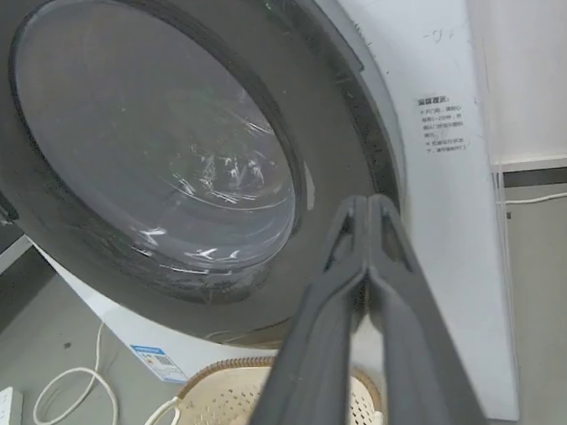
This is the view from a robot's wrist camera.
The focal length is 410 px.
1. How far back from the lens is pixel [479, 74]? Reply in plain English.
The camera is separated from pixel [479, 74] by 24.8 cm.
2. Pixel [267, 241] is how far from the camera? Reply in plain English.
Pixel [267, 241] is at a depth of 44.6 cm.
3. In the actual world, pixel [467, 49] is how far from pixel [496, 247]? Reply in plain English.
As the crow flies, pixel [467, 49] to pixel [496, 247] is 17.4 cm.
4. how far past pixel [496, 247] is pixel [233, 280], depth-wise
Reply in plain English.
From the camera, pixel [233, 280] is more distant than pixel [496, 247] by 14.3 cm.
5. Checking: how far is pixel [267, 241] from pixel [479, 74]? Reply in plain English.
Measured point to point, pixel [267, 241] and pixel [479, 74] are 27.2 cm apart.
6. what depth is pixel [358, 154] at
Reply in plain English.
Measured from the camera, pixel [358, 154] is 27.1 cm away.
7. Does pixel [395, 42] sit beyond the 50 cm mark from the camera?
no
